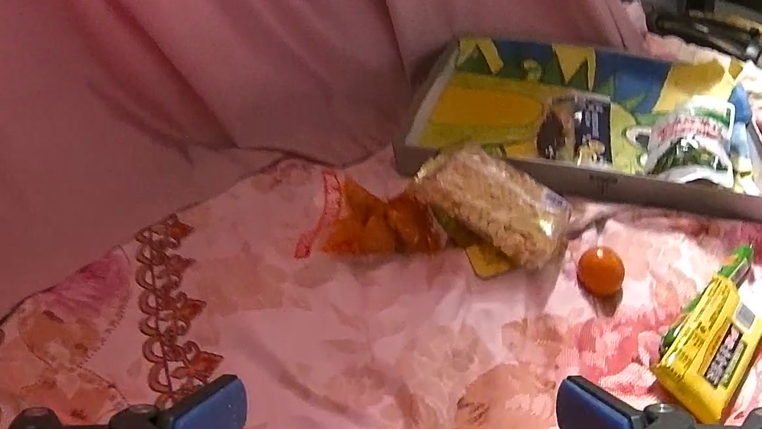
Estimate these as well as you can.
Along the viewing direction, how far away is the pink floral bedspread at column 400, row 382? 269 millimeters
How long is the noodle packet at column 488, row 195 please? 114 millimeters
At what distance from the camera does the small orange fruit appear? 307 millimeters
